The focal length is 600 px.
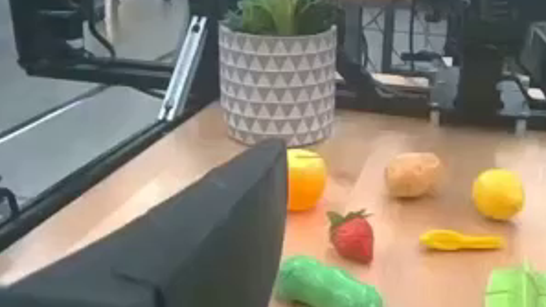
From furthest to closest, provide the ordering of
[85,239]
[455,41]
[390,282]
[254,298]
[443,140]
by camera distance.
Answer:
[455,41] → [443,140] → [85,239] → [390,282] → [254,298]

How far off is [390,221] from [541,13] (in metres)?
0.237

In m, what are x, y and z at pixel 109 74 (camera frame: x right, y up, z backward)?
(-0.226, 0.114, -0.885)

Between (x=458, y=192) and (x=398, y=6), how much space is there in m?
1.526

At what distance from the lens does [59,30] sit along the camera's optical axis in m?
0.881

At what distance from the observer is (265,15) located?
2.101ft

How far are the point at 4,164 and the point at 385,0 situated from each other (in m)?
1.721

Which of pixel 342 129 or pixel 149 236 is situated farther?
pixel 342 129

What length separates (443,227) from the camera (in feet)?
1.653

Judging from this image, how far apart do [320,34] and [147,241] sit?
582 mm

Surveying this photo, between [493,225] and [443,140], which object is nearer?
[493,225]

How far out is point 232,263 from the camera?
0.082m

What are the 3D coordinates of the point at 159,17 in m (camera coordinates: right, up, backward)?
(-0.812, 0.998, -4.462)

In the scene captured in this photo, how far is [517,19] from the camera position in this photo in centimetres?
52.9

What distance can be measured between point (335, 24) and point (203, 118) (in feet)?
0.664

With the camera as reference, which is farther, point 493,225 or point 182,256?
point 493,225

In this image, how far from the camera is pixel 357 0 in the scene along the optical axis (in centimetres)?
199.4

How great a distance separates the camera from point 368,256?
0.457 meters

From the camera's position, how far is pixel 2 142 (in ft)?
9.566

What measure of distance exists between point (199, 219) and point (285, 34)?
576 mm

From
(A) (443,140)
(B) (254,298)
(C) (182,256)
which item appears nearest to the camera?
(C) (182,256)

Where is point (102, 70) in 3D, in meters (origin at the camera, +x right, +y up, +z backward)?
(-0.237, 0.120, -0.889)

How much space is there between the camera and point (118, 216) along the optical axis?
0.536 metres
